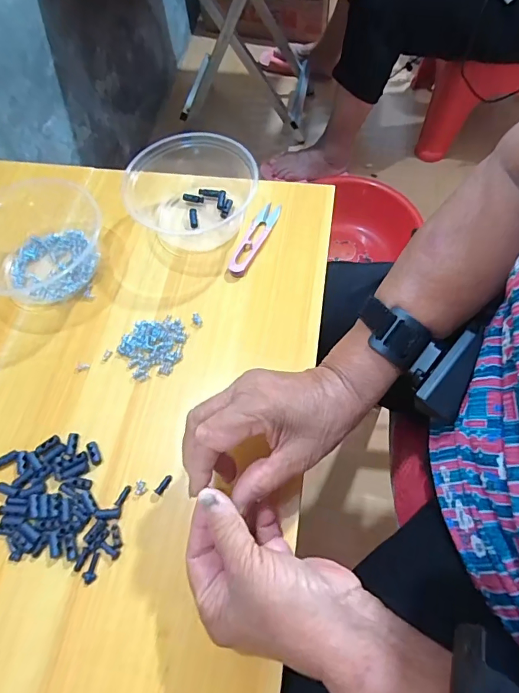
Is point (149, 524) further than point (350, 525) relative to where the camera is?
No

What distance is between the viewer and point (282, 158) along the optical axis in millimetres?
1111

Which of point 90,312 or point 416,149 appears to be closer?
point 90,312

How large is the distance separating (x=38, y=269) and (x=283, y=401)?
331 mm

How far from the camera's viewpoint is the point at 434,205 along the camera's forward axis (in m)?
1.10

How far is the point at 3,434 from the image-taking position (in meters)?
0.41

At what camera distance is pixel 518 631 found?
0.934 ft

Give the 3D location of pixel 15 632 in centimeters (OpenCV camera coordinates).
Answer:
(-17.3, 20.4, 35.2)

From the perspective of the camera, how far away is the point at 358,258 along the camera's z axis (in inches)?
40.96

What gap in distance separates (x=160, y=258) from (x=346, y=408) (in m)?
0.27

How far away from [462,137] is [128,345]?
106.4 centimetres

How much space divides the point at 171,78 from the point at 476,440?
146.3 centimetres

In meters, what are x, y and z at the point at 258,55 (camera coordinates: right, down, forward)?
(-0.001, -0.955, 1.342)

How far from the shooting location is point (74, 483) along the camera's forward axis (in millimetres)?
383

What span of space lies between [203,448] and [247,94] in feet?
4.53

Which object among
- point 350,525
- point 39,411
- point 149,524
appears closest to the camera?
point 149,524

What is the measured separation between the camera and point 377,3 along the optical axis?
791 millimetres

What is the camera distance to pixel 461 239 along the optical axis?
28.7 centimetres

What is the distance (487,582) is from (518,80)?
1067 mm

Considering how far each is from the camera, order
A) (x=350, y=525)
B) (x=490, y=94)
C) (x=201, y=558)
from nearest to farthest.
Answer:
(x=201, y=558) < (x=350, y=525) < (x=490, y=94)

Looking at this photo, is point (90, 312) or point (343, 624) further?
point (90, 312)

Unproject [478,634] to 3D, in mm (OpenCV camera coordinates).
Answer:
(109, 140, 215)

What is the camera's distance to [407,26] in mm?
808
